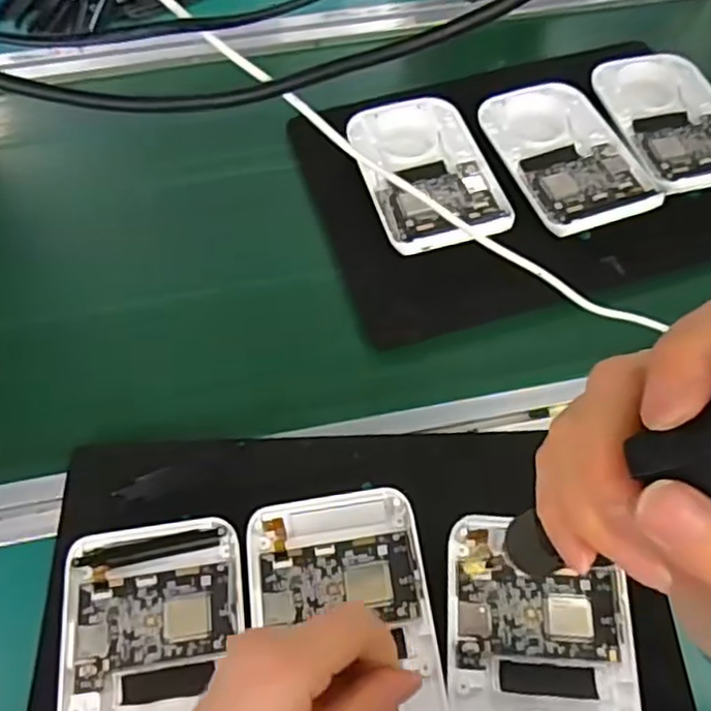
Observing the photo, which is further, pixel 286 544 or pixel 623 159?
pixel 623 159

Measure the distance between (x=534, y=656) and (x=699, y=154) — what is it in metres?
0.41

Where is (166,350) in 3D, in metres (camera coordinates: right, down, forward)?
(-0.120, -0.003, 0.447)

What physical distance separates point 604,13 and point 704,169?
24.0 centimetres

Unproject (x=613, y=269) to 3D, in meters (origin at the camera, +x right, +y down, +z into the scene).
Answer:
(0.189, -0.063, 0.515)

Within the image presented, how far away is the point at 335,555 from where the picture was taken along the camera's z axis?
15.84 inches

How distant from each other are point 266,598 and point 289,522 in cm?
4.4

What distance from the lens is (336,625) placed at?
291 mm

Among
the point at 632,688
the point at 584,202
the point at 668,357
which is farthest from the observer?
the point at 584,202

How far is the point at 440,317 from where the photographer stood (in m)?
0.51

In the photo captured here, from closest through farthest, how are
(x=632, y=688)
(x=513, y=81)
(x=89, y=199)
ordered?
(x=632, y=688)
(x=513, y=81)
(x=89, y=199)

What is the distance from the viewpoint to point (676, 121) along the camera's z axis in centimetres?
59.2

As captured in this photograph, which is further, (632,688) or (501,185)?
(501,185)

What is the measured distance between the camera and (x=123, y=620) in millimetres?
386

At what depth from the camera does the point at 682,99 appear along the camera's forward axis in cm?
59.9

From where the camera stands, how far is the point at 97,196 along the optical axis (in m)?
1.03

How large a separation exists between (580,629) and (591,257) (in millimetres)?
264

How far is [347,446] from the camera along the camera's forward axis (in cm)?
44.7

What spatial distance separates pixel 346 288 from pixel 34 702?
32.2cm

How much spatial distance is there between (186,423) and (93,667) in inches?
5.73

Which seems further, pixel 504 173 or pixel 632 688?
pixel 504 173

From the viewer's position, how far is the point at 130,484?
430mm

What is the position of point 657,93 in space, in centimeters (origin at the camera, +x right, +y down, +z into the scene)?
(25.9, -22.4, 60.3)
